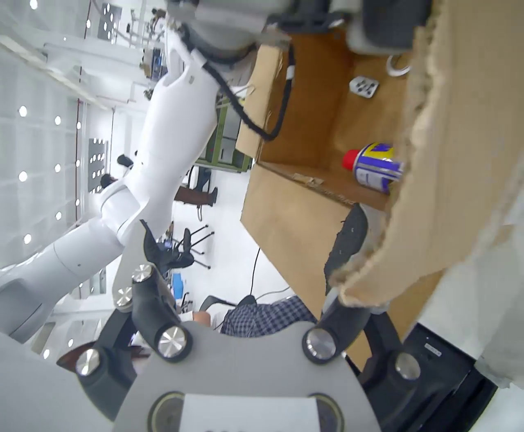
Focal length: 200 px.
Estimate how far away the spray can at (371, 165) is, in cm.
26.5
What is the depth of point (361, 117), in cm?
33.1
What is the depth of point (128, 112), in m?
5.437
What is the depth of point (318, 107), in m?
0.363
